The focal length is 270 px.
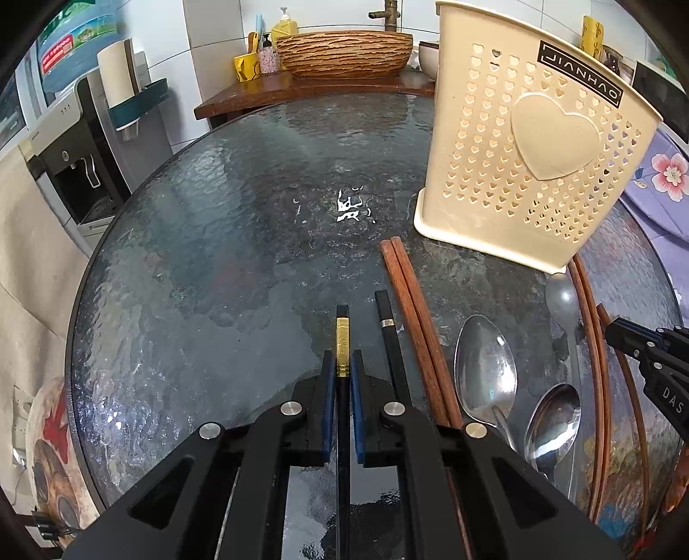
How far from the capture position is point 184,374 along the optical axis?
5.04 inches

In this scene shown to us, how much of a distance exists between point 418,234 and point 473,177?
0.063 m

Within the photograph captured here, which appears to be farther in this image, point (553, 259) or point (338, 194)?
point (338, 194)

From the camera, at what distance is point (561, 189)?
109mm

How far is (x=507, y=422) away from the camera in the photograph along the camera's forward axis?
0.107 meters

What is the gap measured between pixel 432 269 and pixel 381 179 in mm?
109

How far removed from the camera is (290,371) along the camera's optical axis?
0.428ft

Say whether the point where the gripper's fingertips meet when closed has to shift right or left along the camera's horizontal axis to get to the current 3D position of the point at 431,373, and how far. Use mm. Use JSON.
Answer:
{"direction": "right", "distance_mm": 44}

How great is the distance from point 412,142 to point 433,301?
228mm

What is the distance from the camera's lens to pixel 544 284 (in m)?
0.157

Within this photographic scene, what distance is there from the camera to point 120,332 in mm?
142

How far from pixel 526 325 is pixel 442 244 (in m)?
0.082

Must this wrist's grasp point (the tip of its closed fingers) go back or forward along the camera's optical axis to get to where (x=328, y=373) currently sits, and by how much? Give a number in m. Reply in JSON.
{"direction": "back", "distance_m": 0.028}

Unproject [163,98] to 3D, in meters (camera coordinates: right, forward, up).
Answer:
(-0.475, 0.428, 0.504)

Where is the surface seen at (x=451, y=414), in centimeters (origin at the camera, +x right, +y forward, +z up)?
(5.1, 10.9, -6.0)

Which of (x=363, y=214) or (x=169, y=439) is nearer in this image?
(x=169, y=439)

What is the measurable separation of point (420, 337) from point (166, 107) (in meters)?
0.902

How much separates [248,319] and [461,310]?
5.01 inches

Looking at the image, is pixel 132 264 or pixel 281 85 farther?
pixel 281 85

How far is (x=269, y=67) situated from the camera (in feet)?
2.114

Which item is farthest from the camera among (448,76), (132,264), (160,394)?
(132,264)

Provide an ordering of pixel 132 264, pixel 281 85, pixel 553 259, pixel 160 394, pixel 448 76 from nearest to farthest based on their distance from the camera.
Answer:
1. pixel 448 76
2. pixel 160 394
3. pixel 553 259
4. pixel 132 264
5. pixel 281 85

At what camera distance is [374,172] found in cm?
23.5

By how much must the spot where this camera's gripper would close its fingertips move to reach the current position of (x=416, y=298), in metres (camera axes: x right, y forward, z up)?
(0.041, 0.015, 0.030)

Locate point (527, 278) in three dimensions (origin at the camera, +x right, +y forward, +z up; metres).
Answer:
(0.134, 0.160, 0.009)

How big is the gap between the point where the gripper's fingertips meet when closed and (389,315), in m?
0.034

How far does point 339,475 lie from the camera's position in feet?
0.314
